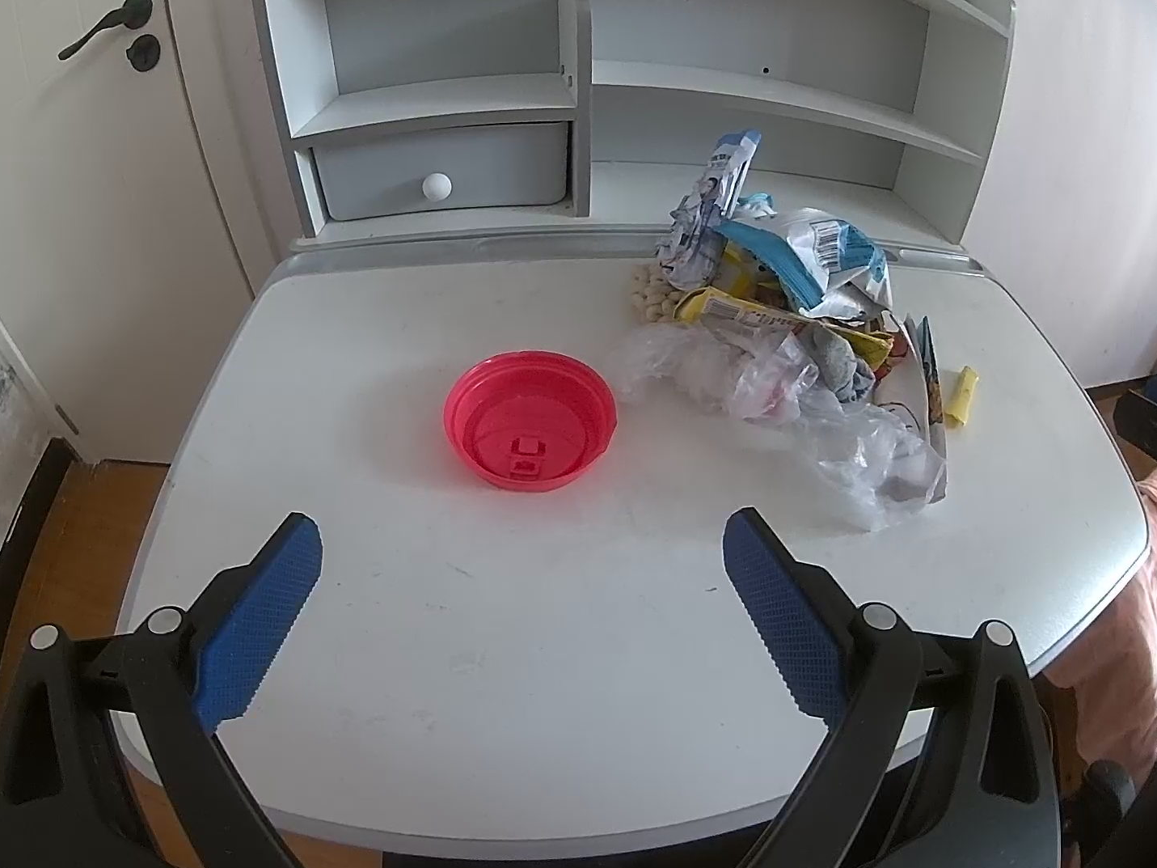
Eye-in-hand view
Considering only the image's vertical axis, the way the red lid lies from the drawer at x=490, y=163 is down.
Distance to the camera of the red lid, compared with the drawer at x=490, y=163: closer.
